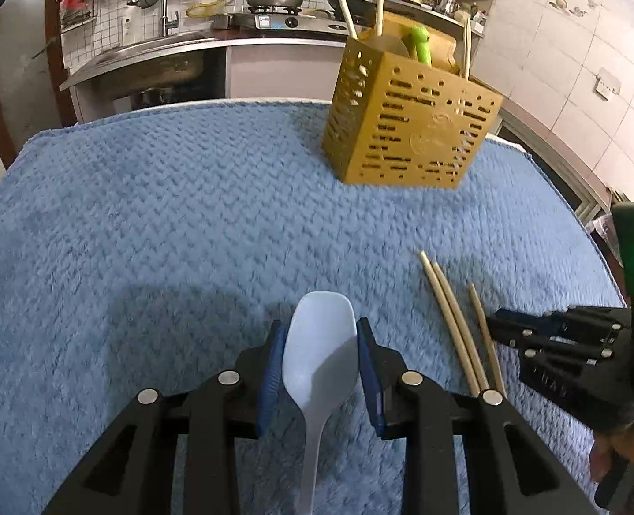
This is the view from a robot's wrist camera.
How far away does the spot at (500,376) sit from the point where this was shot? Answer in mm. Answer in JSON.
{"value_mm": 155}

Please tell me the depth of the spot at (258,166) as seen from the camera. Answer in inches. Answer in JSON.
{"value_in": 9.7}

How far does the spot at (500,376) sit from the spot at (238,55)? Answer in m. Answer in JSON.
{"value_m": 1.109}

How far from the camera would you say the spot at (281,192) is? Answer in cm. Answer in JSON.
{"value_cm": 22.8}

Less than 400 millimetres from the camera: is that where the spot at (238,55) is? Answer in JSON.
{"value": false}

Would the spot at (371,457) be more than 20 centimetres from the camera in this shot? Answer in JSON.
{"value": false}

